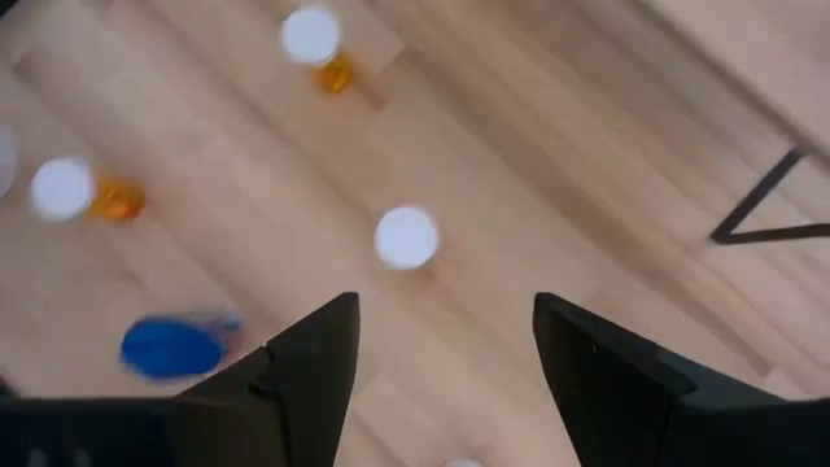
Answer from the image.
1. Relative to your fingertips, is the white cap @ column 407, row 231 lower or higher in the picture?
The white cap @ column 407, row 231 is higher in the picture.
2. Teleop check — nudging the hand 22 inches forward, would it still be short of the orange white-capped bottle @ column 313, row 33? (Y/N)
N
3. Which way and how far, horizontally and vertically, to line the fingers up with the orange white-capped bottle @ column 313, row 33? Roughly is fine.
Shift 3 inches to the left and 3 inches up.
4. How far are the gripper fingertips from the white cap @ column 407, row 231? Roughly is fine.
The gap is 8 inches.
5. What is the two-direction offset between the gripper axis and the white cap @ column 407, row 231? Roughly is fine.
Aligning the claw with the white cap @ column 407, row 231 in the gripper's frame takes 1 inch to the left and 2 inches down.
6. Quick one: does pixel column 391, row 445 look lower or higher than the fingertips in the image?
Pixel column 391, row 445 is lower in the image.
